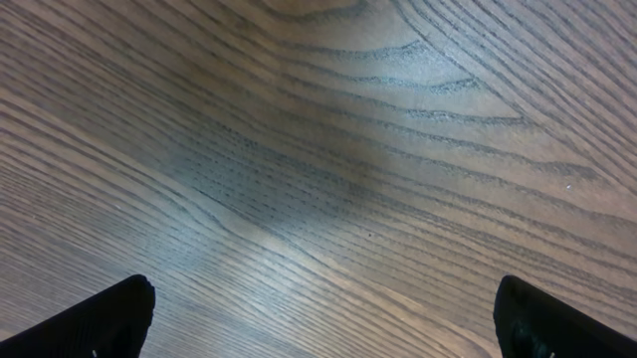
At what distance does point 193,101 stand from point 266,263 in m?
0.100

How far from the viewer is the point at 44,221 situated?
183mm

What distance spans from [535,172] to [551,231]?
4.1cm

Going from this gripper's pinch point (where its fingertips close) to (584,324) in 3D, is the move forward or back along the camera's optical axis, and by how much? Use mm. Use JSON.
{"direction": "back", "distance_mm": 28}

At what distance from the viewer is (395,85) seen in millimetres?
156

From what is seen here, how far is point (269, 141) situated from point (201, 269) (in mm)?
92

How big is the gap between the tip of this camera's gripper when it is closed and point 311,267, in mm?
102

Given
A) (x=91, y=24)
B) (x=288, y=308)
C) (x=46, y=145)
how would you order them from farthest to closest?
1. (x=288, y=308)
2. (x=46, y=145)
3. (x=91, y=24)

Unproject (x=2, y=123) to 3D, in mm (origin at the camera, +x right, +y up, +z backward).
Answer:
(-161, 28, -163)

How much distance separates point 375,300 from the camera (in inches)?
8.07

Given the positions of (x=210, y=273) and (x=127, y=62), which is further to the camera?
(x=210, y=273)

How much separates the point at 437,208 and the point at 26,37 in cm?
22.0

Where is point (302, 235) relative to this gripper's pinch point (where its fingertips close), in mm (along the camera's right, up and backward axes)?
(-10, 2, -91)

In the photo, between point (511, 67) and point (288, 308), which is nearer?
point (511, 67)

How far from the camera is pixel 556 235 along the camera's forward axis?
18.7 centimetres

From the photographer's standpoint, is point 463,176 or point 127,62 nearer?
point 127,62

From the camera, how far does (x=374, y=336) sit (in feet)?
0.710

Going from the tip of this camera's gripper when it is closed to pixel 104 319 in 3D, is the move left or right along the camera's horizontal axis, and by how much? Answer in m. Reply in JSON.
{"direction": "left", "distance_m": 0.049}

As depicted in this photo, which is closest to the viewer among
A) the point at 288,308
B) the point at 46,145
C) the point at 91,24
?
the point at 91,24

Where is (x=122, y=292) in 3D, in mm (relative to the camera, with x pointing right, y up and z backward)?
(-50, -29, -81)

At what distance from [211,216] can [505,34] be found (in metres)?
0.174

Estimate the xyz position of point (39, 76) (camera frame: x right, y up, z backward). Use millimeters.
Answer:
(-136, 50, -154)

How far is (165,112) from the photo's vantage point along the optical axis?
16.1cm

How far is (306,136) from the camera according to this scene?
16.5cm

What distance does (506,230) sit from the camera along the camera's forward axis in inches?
7.31

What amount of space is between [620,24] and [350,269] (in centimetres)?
17.9

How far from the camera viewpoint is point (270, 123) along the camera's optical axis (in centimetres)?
16.3
